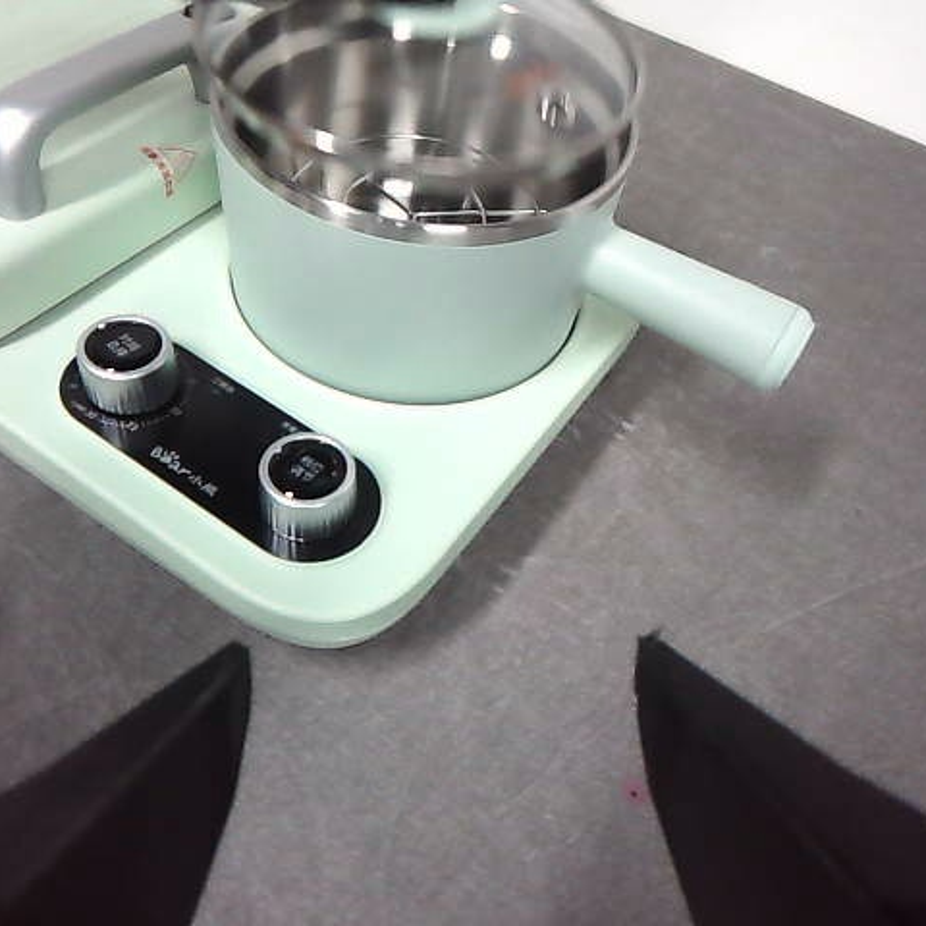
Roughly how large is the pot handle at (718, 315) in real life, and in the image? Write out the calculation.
Real span ≈ 8.0 cm
Edges: (593, 253), (798, 356)
Span in pixels = sqrt((798 - 593)^2 + (356 - 253)^2) = 229 px
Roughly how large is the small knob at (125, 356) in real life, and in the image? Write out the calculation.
Real span ≈ 3.6 cm
Edges: (119, 317), (135, 412)
Span in pixels = sqrt((135 - 119)^2 + (412 - 317)^2) = 96 px
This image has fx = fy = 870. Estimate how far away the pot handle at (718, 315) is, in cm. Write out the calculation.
Depth = focal length * real span / span in pixels = 870 * 8.0 / 229 = 30.4 cm
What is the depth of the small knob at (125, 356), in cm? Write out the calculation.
Depth = focal length * real span / span in pixels = 870 * 3.6 / 96 = 32.6 cm
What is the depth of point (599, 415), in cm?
42.5
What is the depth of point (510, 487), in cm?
33.9
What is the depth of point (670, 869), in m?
0.30
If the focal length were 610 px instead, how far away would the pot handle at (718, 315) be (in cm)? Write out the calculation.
Depth = focal length * real span / span in pixels = 610 * 8.0 / 229 = 21.3 cm
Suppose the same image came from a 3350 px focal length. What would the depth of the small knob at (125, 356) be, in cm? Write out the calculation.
Depth = focal length * real span / span in pixels = 3350 * 3.6 / 96 = 125.6 cm
